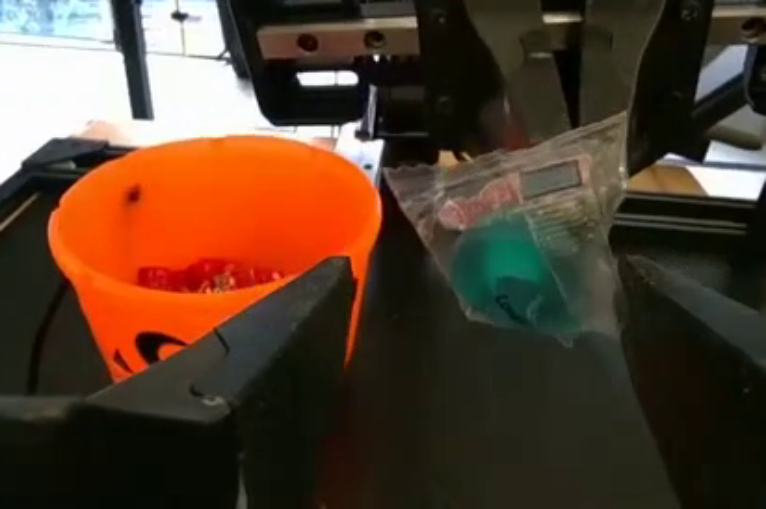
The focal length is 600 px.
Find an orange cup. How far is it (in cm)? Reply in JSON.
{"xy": [257, 201], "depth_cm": 41.7}
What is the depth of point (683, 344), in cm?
7.8
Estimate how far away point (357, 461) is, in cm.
35.6
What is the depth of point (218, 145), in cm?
40.5
